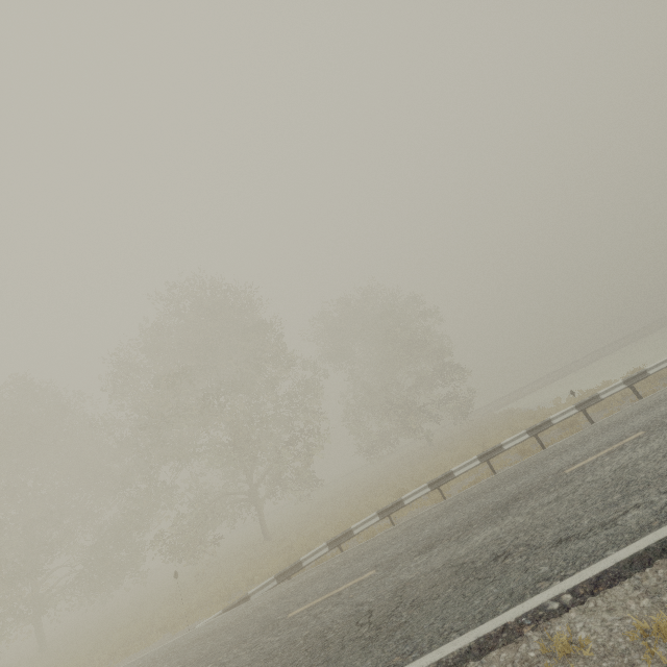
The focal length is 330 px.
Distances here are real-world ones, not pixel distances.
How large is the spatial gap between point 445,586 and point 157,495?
19.5 metres

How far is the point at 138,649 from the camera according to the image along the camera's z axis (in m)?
12.2

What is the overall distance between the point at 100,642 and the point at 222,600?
729 centimetres

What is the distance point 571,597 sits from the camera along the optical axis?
4312 millimetres

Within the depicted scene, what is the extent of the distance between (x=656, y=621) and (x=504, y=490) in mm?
6005

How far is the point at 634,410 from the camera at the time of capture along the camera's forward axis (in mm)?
10734

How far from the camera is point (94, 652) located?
1402cm

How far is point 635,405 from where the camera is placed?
11281 mm

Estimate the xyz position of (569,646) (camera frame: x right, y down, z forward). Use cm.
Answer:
(259, 343, 365)

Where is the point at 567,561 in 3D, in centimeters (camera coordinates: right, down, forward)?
(345, 336, 492)

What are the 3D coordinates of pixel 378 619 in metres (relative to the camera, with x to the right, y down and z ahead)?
(0.78, 4.93, 5.75)

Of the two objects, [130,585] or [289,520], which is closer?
[289,520]

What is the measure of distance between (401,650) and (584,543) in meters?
3.18

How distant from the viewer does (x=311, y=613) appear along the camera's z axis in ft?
23.8

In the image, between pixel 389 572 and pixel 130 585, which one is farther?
pixel 130 585

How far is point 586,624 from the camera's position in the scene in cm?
391

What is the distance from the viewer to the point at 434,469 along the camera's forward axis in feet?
59.8

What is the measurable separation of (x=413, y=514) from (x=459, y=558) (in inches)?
246

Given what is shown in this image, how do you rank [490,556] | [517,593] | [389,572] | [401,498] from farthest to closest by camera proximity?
[401,498], [389,572], [490,556], [517,593]

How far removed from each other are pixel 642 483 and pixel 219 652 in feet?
30.9

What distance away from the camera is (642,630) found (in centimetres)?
345

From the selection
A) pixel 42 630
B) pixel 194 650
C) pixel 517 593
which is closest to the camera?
pixel 517 593
